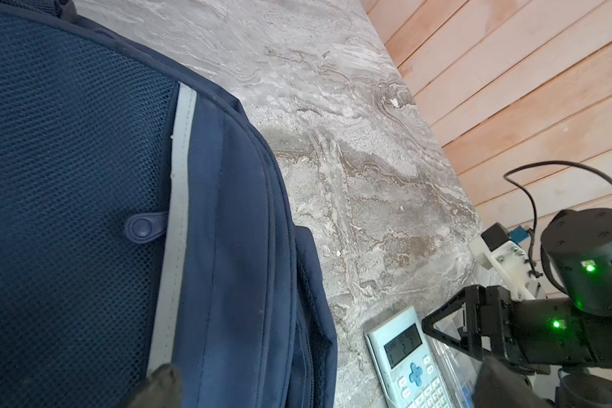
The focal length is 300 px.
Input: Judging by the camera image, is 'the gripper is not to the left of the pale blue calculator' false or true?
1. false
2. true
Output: 1. false
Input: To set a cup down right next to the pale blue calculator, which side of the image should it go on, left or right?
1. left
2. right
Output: 2. right
